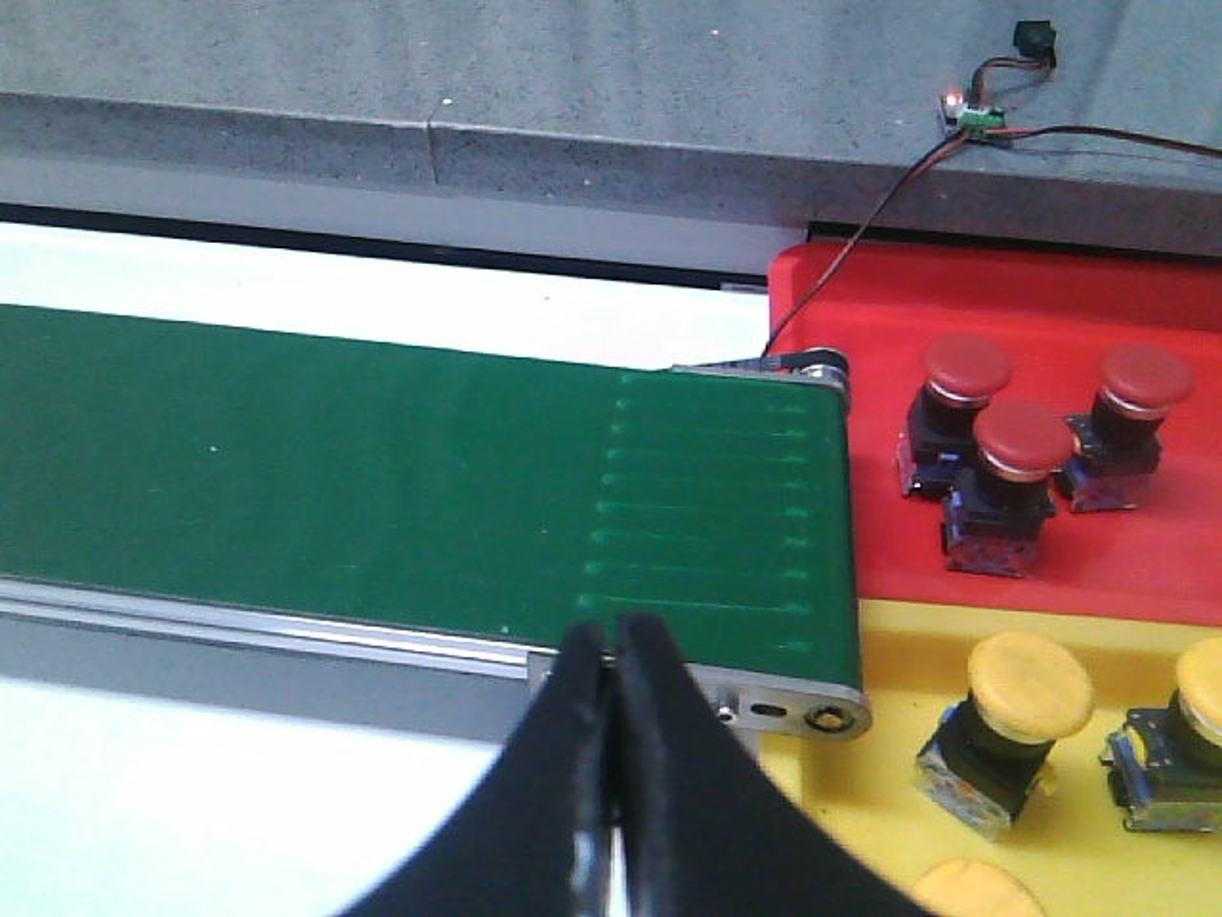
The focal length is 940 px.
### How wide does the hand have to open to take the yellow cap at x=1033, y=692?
About 3.7 cm.

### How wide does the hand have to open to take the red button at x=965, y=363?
About 3.6 cm.

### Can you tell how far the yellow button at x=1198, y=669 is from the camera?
About 30.0 cm.

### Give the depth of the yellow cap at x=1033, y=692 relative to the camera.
About 29.2 cm.

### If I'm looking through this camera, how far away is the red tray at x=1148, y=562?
About 42.6 cm.

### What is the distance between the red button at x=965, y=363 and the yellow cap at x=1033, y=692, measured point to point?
About 16.4 cm.

